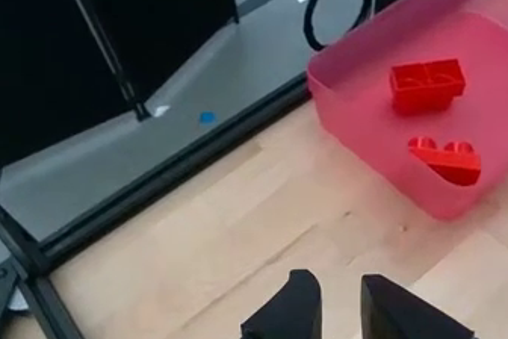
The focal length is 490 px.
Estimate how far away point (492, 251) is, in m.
0.397
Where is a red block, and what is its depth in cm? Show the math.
Location: (427, 83)
Opposite edges: (392, 92), (464, 81)
Size in the image = √((464 - 392)² + (92 - 81)²) = 73 px
True size ≈ 6.6 cm
Distance = focal length × true size / size in the image = 490 × 6.6 / 73 = 44.3 cm
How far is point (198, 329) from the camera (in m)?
0.386
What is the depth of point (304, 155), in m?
0.462
